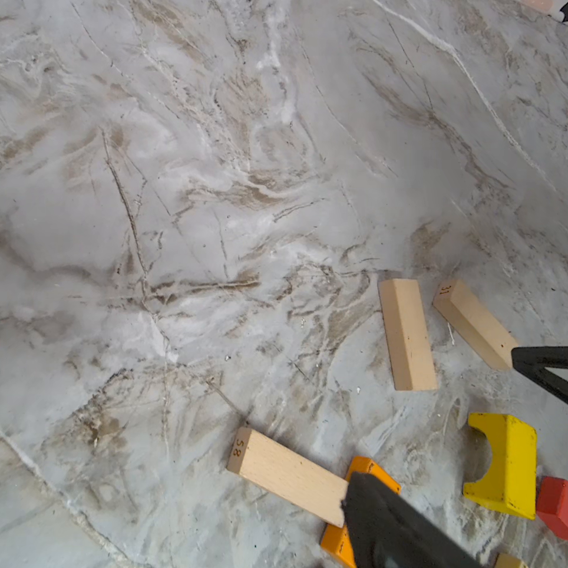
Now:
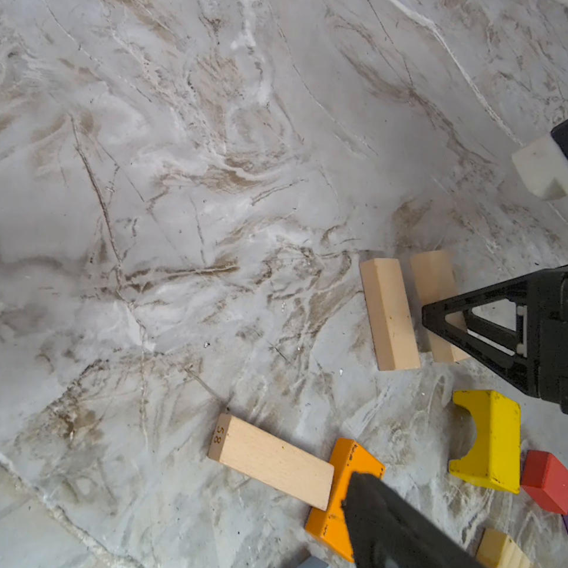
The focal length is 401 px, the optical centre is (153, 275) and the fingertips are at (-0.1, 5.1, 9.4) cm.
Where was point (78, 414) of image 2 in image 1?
[102, 422]
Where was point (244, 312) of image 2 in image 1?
[265, 327]
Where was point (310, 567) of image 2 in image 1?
out of view
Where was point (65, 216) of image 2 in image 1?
[94, 227]
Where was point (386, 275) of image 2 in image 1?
[404, 295]
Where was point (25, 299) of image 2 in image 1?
[55, 306]
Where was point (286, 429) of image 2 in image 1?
[303, 445]
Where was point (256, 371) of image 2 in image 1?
[275, 386]
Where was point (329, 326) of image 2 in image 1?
[347, 344]
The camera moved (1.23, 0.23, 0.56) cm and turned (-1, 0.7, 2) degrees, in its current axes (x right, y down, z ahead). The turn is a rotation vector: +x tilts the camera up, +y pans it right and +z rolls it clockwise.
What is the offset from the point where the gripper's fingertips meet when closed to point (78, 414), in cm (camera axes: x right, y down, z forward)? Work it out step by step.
Same point in image 1: (102, 422)
Lens distortion: small
With the camera's turn undone = (102, 422) rotated by (1, -0.7, -2) degrees = (102, 416)
Shift in x = 102 − 78 = 24 px
Pixels from centre = 102 − 153 = -51 px
Depth = (focal length × move right − pixels from centre × move ahead) / shift = (401 × 1.23 − (-51) × 0.56) / 24 = (493.23 − (-28.56)) / 24 = 521.79 / 24 = 21.7 cm
Right of the camera ≈ -4.1 cm
Down from the camera ≈ 7.0 cm
From the fingertips = (right, down, depth) − fingertips = (-4.1, 7.0, 21.7) − (-0.1, 5.1, 9.4) = (-4.0, 1.9, 12.3) cm
Between the fingers? no
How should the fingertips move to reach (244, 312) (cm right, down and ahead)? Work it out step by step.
Same point in image 1: (265, 327)
Lens distortion: small
With the camera's turn undone = (265, 327) rotated by (1, -0.7, -2) degrees = (261, 316)
Shift in x = 261 − 244 = 17 px
Pixels from centre = 261 − 153 = 108 px
Depth = (focal length × move right − pixels from centre × move ahead) / shift = (401 × 1.23 − 108 × 0.56) / 17 = (493.23 − 60.48) / 17 = 432.75 / 17 = 25.5 cm
Right of the camera = (x − centre x) × depth / focal length = (244 − 153) × 25.5 / 401 = 5.8 cm
Down from the camera = (y − centre y) × depth / focal length = (312 − 275) × 25.5 / 401 = 2.4 cm
From the fingertips = (right, down, depth) − fingertips = (5.8, 2.4, 25.5) − (-0.1, 5.1, 9.4) = (5.9, -2.7, 16.1) cm
Between the fingers? no
